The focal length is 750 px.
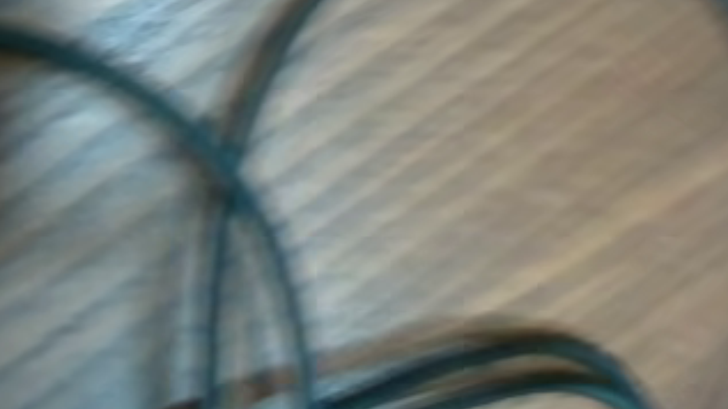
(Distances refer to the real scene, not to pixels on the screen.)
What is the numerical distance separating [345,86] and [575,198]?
62 mm

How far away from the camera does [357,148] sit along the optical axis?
0.439 feet

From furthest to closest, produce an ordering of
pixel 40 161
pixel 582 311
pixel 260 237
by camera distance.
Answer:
pixel 582 311
pixel 260 237
pixel 40 161

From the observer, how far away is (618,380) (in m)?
0.184

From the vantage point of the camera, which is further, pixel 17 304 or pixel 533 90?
pixel 533 90

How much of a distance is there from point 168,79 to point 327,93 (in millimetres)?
28

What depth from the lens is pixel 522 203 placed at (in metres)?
0.156

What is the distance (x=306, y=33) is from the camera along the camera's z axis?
0.408 ft

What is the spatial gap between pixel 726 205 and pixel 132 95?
147 mm

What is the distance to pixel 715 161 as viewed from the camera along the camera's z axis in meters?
0.183

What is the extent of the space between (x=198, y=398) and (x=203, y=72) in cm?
5.6

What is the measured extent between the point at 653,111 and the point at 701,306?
0.187 ft

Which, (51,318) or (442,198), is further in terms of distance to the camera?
(442,198)

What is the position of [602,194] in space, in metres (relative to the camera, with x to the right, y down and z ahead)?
(0.052, -0.002, 0.167)

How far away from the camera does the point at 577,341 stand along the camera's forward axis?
0.174m

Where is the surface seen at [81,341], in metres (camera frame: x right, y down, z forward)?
(-0.045, 0.022, 0.117)

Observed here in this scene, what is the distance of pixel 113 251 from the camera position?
0.382 feet

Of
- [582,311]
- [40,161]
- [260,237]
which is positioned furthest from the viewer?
[582,311]

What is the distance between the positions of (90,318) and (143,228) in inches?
0.65

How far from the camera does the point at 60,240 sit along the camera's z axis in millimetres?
112

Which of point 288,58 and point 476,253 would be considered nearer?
point 288,58

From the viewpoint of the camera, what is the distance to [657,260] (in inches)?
7.11

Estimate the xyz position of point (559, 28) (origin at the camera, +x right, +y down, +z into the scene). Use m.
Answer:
(0.038, -0.035, 0.150)
